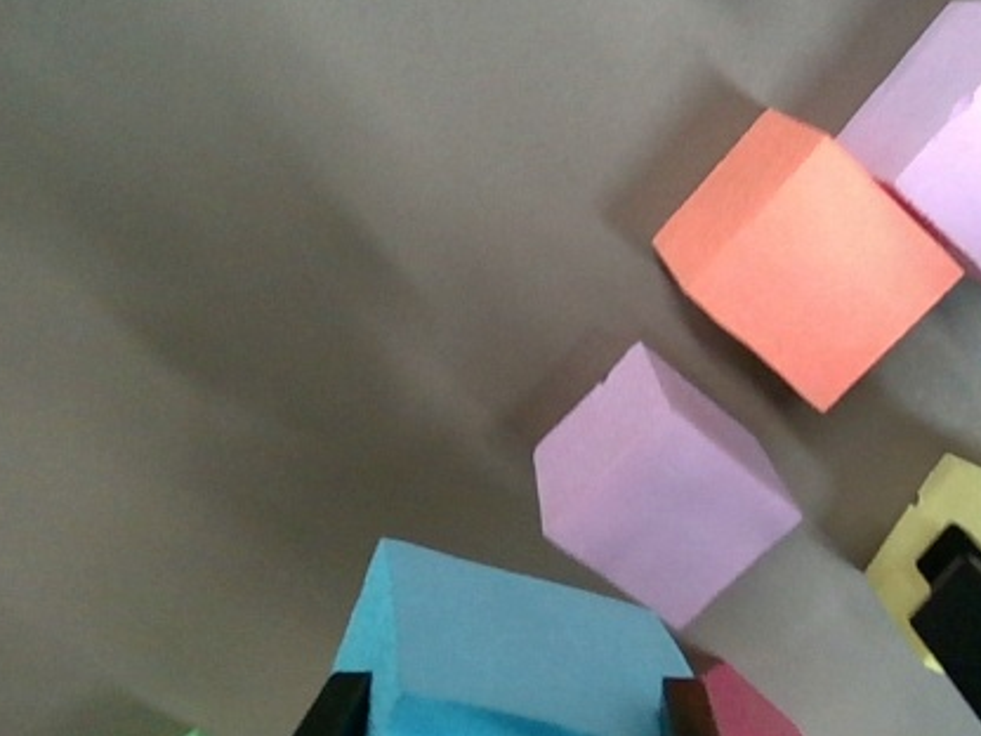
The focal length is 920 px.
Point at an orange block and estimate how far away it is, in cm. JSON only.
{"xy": [788, 246], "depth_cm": 26.4}
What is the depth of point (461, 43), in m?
0.29
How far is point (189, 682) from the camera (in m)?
0.38
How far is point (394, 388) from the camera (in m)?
0.34
